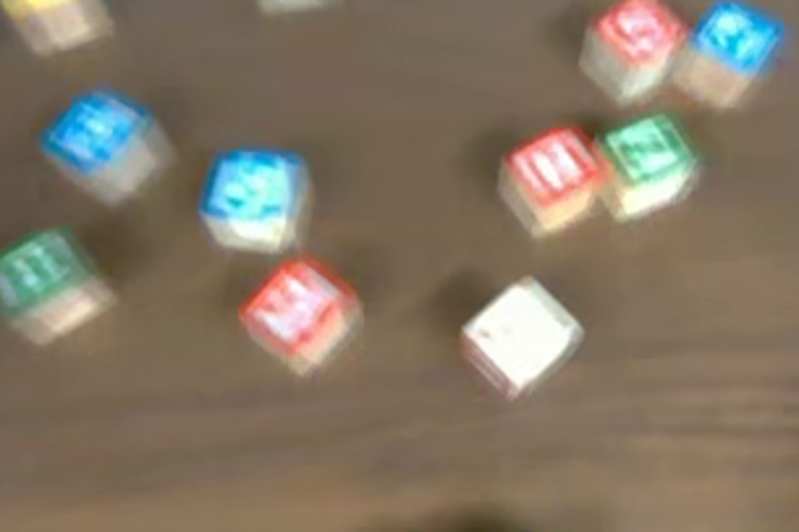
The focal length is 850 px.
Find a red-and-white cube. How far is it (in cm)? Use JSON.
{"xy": [637, 35], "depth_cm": 39.2}
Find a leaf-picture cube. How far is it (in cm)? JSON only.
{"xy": [252, 208], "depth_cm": 36.1}
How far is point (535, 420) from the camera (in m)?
0.360
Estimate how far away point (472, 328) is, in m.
0.342
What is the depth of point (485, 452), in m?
0.356
